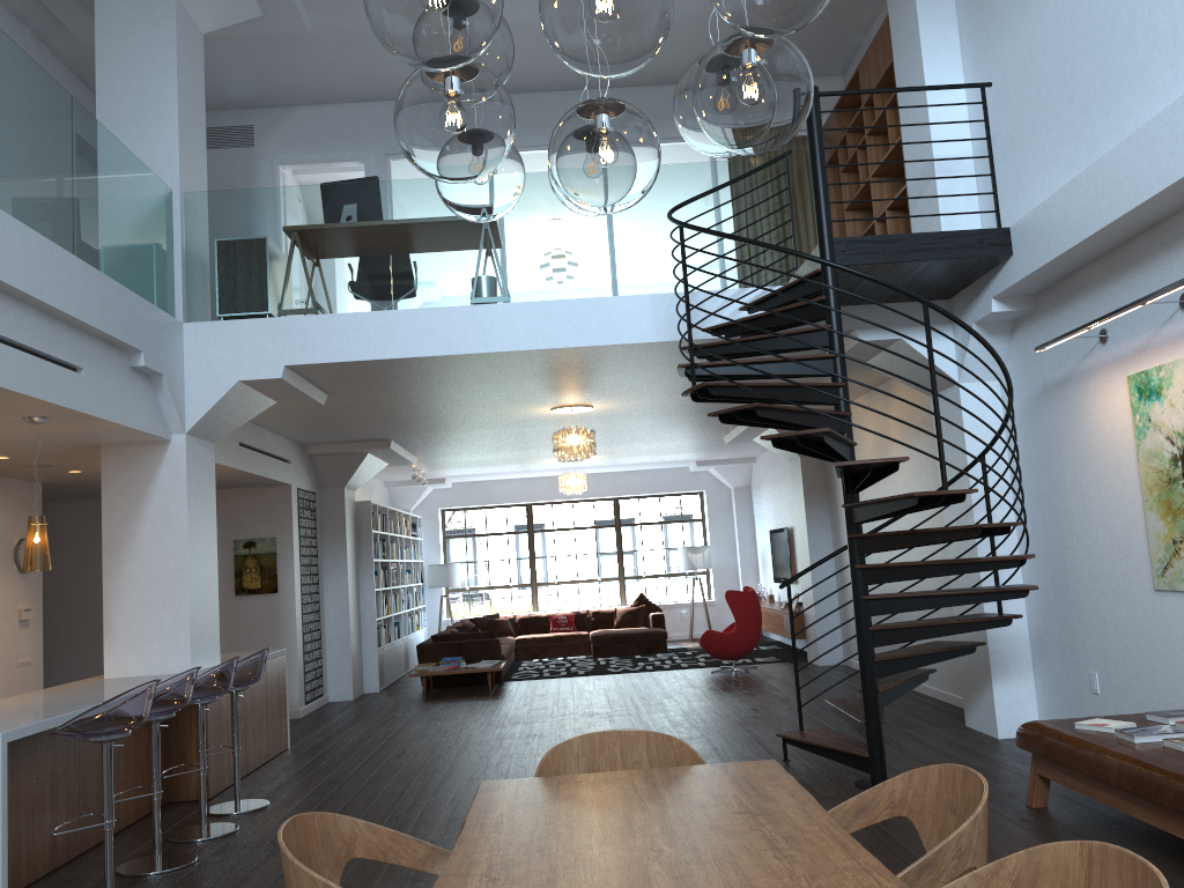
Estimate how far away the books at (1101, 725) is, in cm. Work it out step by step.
Opposite edges: (1075, 722), (1134, 727)
Actual size ≈ 29.1 cm
Apparent size = sqrt((1134 - 1075)^2 + (727 - 722)^2) = 59 px
Focal length ≈ 1030 px
Distance = focal length * actual size / apparent size = 1030 * 29.1 / 59 = 508.0 cm
